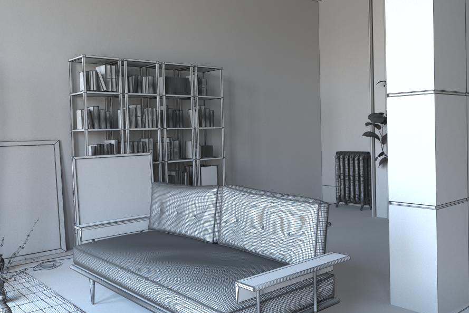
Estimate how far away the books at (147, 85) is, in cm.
598.1
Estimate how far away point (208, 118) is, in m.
6.525
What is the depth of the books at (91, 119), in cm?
549.3
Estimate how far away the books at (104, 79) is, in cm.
559.6
